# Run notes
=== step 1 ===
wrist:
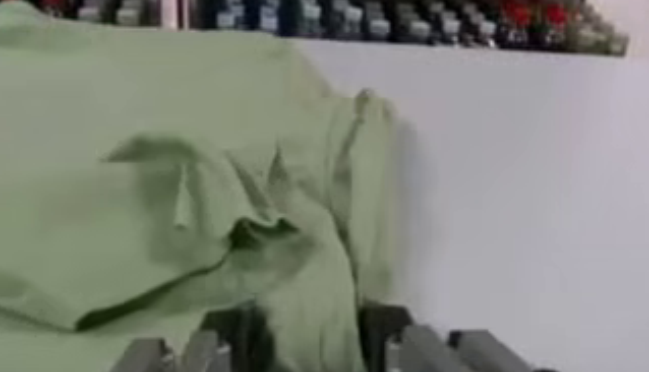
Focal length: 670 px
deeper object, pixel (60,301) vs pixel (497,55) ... pixel (497,55)
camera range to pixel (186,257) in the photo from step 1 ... 25 cm
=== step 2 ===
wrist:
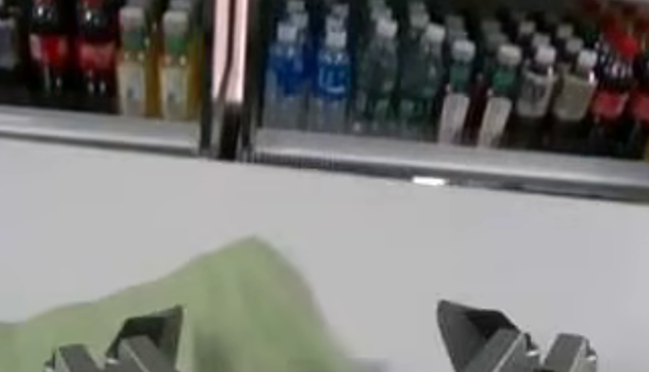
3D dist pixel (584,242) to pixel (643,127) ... 101 cm
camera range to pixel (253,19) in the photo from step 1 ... 136 cm
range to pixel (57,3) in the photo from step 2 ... 109 cm
